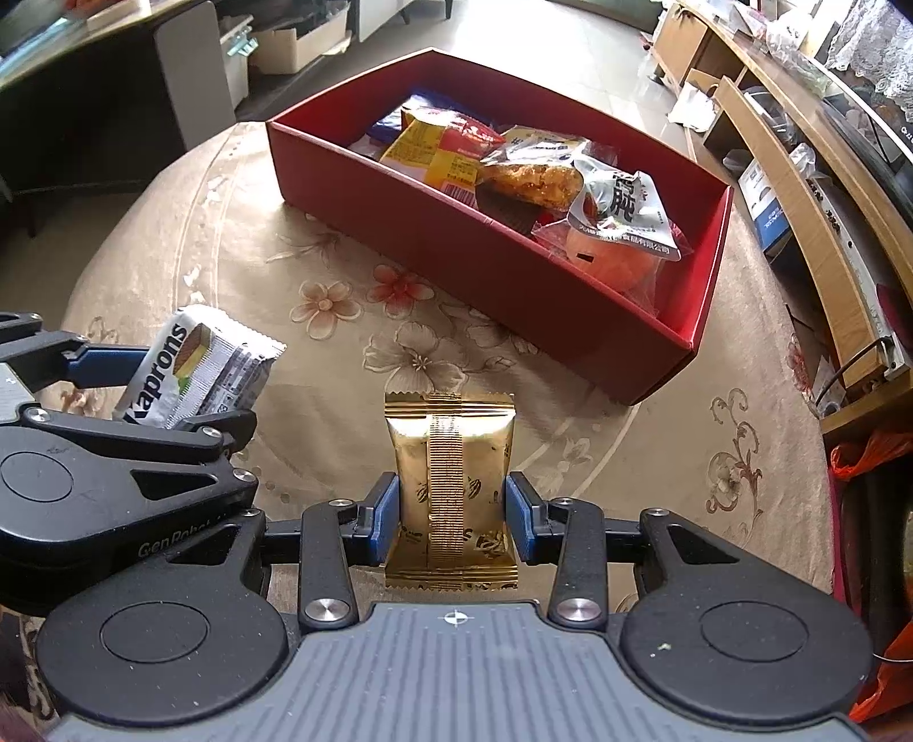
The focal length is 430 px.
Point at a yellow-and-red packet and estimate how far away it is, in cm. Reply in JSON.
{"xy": [440, 154], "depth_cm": 23.5}
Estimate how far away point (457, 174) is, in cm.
23.5
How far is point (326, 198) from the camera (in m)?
0.239
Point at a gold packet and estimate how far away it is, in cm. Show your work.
Position in the image: (451, 486)
Edge pixels: (448, 393), (451, 590)
Size in the image = √((451 − 448)² + (590 − 393)²) = 197 px
Actual size ≈ 6.8 cm
Distance = focal length × actual size ÷ size in the image = 430 × 6.8 ÷ 197 = 14.8 cm
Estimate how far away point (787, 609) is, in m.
0.045
